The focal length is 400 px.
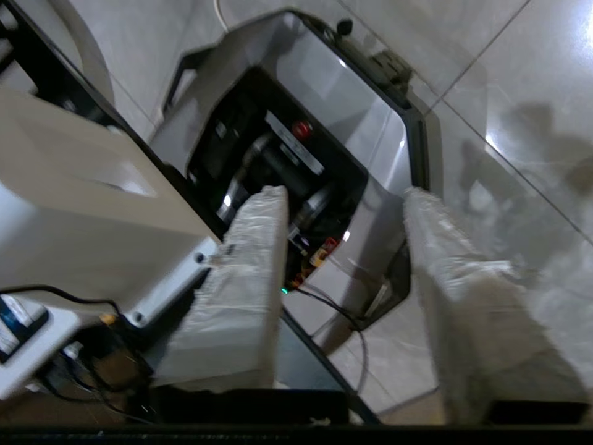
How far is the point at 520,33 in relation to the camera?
2.013 feet

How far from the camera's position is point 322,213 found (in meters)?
0.617

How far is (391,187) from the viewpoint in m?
0.558

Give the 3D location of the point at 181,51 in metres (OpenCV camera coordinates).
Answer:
(-0.260, -0.387, 0.914)

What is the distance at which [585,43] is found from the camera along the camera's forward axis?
22.43 inches

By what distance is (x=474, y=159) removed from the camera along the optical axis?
70.5 cm

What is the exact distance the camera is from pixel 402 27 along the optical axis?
0.718 metres

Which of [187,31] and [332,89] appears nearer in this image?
[332,89]

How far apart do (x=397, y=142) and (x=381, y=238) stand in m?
0.147

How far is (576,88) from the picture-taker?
1.936ft

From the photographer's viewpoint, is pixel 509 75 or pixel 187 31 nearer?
pixel 509 75

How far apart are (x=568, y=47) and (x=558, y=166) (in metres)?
0.181

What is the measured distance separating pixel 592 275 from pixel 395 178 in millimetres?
399

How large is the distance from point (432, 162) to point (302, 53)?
0.333 meters

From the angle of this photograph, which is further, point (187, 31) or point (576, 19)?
point (187, 31)

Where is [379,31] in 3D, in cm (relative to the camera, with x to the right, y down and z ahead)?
(15.7, -36.0, 74.3)

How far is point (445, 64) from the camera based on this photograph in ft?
2.270

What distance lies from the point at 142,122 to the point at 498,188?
85.5cm

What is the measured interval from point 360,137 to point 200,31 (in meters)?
0.524

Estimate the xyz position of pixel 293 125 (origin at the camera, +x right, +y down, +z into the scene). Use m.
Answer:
(-0.005, -0.148, 0.613)

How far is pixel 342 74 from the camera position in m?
0.544
